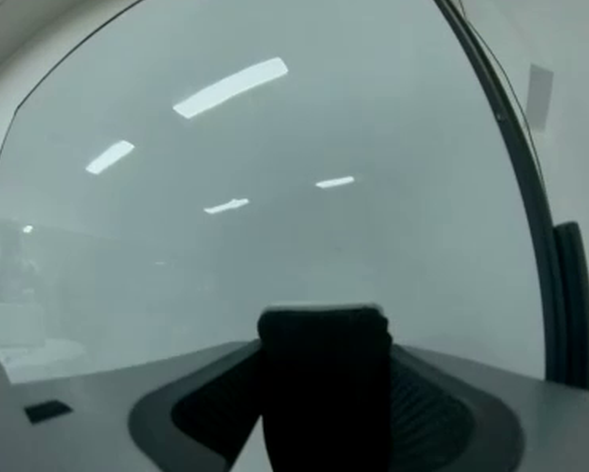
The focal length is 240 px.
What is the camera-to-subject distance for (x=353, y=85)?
172 millimetres

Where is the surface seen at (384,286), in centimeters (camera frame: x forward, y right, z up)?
(14.2, 5.6, -3.3)

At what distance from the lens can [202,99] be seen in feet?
0.70

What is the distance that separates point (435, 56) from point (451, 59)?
0.048 ft

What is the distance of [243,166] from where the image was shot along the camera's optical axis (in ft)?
0.61

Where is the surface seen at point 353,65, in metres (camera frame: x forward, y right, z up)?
(0.175, 0.048, 0.148)

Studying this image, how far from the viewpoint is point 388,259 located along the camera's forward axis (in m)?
0.14

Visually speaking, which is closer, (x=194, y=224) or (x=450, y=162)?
(x=450, y=162)

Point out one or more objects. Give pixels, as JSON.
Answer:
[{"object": "eraser", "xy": [326, 406]}]

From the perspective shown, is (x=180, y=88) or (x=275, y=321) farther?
(x=180, y=88)

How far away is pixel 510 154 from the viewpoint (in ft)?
0.42

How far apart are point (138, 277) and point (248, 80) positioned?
0.20 m

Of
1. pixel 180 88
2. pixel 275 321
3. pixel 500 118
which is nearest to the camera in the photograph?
pixel 275 321

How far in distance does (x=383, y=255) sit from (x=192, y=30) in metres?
0.36

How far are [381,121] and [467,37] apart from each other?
0.14m

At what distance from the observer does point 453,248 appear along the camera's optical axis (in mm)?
133

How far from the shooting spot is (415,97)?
0.16m

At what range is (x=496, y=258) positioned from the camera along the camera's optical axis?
0.12 m
